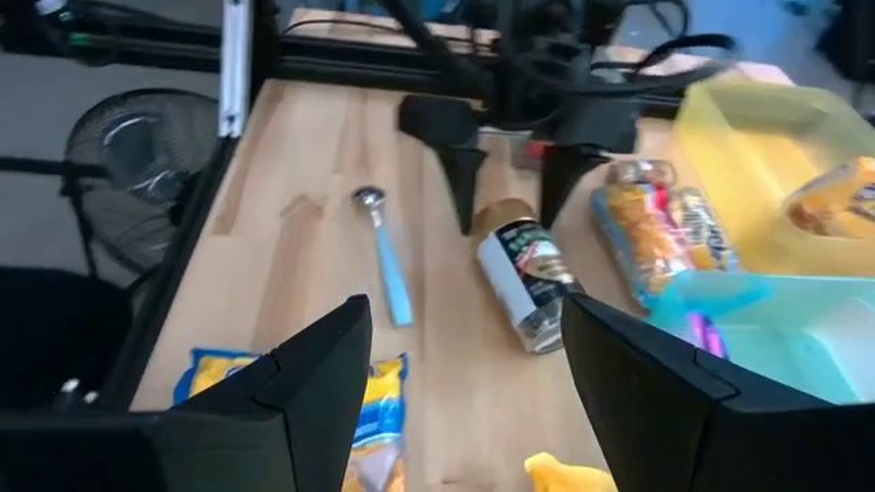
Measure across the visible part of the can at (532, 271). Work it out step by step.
Real size ~ 5.2 cm
Opposite edges: (495, 292), (560, 257)
Size in the image = sqrt((560 - 495)**2 + (292 - 257)**2) = 74 px
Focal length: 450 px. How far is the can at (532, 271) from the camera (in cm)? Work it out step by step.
Distance = focal length * real size / size in the image = 450 * 5.2 / 74 = 31.6 cm
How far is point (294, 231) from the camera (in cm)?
38.0
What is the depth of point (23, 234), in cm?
127.1
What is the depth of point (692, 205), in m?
0.396
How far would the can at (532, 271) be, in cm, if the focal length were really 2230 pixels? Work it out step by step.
Distance = focal length * real size / size in the image = 2230 * 5.2 / 74 = 156.7 cm
